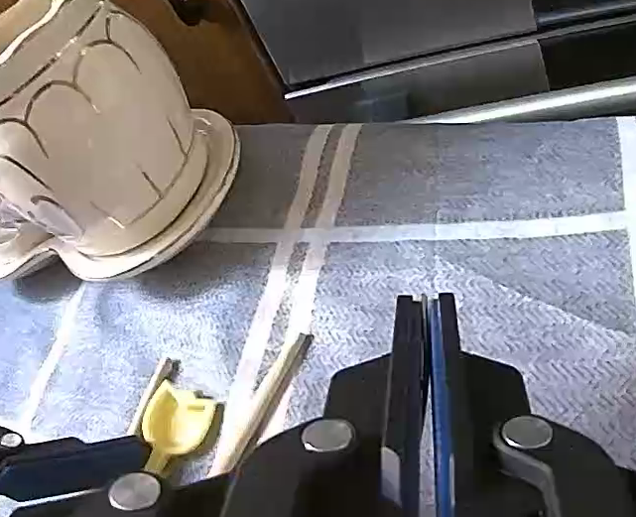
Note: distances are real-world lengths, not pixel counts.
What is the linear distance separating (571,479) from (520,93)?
40.5 centimetres

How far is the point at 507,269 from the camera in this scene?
0.19 m

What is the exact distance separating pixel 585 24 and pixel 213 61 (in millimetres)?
285

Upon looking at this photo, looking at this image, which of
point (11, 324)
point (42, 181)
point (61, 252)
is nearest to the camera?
point (42, 181)

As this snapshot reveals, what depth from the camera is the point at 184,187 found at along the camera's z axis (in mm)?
245

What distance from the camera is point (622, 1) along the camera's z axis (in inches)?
14.01

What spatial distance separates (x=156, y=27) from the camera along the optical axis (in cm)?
44.5

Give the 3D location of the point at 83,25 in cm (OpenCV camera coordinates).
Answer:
(-8.8, -8.0, 19.9)

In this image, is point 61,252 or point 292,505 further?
point 61,252

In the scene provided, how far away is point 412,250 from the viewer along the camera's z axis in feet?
0.71

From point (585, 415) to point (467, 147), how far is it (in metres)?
0.12

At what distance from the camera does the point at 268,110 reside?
492mm

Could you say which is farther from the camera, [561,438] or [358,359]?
[358,359]

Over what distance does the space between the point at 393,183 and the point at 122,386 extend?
0.14 metres

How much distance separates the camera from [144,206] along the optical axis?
23.5 cm

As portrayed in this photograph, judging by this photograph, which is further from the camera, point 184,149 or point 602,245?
point 184,149

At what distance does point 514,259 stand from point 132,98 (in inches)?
5.80

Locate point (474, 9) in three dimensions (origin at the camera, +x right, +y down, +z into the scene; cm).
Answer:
(10.6, -17.1, 38.7)

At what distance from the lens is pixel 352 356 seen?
7.84 inches

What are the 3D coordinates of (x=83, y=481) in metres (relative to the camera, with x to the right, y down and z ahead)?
(-0.083, 0.079, 0.193)

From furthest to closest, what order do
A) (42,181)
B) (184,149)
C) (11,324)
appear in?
(11,324) → (184,149) → (42,181)

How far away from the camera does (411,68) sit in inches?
16.99

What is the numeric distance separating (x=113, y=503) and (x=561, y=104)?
38.5 centimetres
